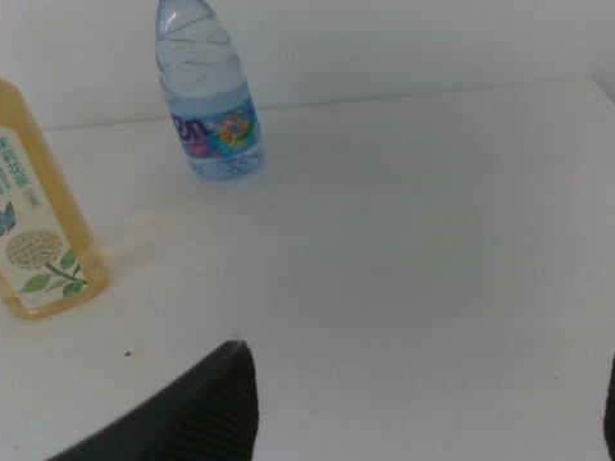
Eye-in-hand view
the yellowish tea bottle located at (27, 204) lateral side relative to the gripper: left
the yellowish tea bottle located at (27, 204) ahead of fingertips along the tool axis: 0.216 meters
